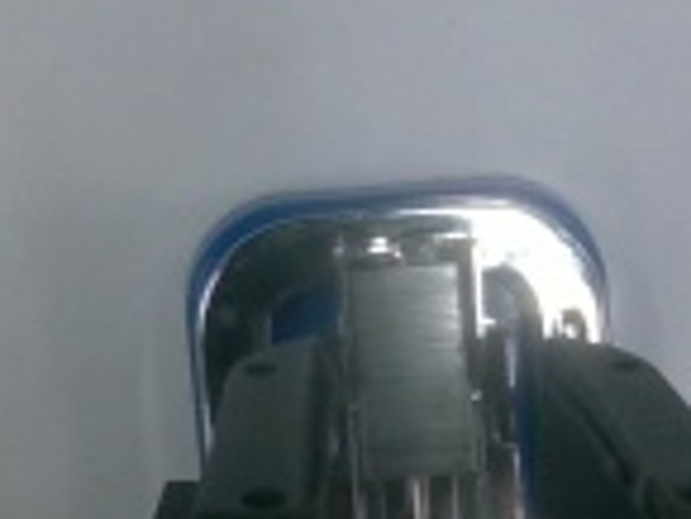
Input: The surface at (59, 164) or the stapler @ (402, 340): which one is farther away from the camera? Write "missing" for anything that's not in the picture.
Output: the surface at (59, 164)
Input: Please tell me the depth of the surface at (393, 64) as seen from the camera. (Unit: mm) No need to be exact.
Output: about 150 mm
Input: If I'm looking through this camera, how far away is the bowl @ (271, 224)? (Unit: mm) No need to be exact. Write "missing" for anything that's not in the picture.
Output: missing
